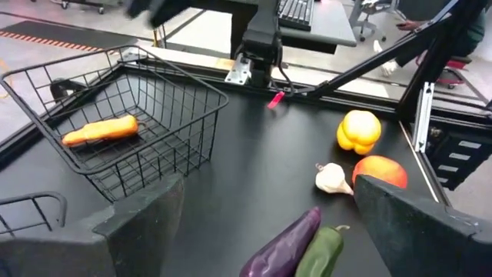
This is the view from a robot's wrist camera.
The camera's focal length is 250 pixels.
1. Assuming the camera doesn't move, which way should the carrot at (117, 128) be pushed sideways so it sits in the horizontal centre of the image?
Right
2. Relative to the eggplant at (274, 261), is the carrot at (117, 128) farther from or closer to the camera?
Farther
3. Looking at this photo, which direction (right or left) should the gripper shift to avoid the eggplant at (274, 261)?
Left
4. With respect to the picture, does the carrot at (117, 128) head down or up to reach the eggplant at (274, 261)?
Down
